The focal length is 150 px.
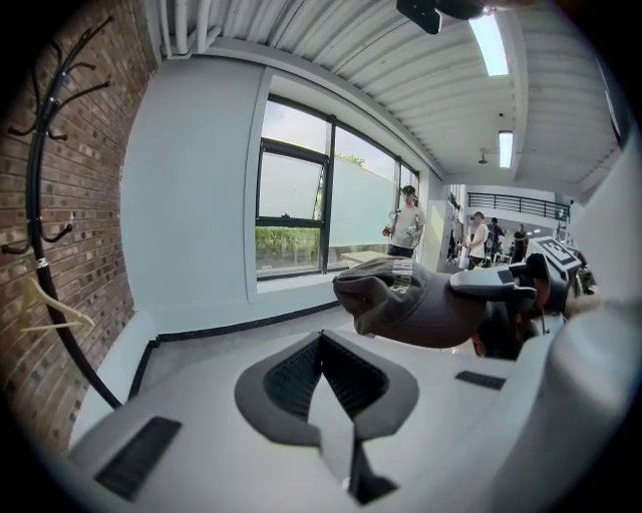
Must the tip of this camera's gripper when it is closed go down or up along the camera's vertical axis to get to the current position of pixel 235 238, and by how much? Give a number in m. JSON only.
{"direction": "up", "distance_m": 0.200}

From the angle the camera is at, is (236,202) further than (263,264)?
No

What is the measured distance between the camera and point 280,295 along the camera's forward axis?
1551 mm

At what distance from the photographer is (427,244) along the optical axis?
344.1 centimetres

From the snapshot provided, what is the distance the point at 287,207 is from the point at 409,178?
3064 mm

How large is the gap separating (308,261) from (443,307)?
193.6cm

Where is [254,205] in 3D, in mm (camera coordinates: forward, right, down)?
(1226, -583, -439)

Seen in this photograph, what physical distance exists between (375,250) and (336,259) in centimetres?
92.3

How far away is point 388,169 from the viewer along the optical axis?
2.523 metres

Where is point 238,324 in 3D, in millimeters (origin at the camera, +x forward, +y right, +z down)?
(1344, -836, 690)

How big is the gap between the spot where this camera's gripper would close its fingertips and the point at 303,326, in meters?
1.639

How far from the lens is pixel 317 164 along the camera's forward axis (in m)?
1.789

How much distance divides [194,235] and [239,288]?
1.983 ft

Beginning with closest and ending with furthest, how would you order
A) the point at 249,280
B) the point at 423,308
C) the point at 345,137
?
the point at 423,308 < the point at 249,280 < the point at 345,137

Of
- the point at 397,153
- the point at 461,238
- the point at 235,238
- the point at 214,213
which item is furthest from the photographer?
the point at 461,238

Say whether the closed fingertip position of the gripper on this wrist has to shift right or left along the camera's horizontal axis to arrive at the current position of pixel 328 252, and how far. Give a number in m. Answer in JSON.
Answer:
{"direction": "right", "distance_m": 0.096}

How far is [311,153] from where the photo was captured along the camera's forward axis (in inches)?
66.07

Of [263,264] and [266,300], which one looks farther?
[263,264]

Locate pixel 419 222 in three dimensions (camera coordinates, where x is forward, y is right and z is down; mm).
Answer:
(1866, 1368, -460)

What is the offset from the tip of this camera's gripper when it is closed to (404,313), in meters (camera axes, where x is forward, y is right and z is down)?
(0.046, 0.088, 0.013)

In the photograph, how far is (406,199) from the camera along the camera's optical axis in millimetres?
1869

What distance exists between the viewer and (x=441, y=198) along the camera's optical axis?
11.907 feet

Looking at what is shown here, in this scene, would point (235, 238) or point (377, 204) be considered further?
point (377, 204)

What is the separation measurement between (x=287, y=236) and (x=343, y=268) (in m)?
1.034

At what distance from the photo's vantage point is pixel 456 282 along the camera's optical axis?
0.143 meters

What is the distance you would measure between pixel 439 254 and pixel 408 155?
2.429 metres

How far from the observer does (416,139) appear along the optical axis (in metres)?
2.230
